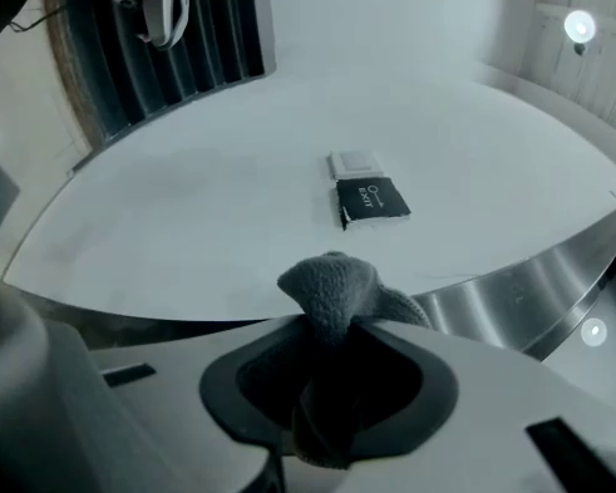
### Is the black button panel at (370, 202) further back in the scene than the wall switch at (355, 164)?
no

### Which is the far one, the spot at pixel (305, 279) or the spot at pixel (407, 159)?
spot at pixel (407, 159)

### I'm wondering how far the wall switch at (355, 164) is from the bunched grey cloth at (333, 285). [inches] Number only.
9.9

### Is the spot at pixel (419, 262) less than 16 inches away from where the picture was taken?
yes

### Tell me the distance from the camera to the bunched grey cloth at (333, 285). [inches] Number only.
3.7

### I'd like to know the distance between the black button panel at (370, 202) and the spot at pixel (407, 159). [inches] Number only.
5.9

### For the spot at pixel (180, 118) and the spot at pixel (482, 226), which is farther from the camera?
spot at pixel (180, 118)

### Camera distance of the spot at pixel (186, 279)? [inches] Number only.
7.8

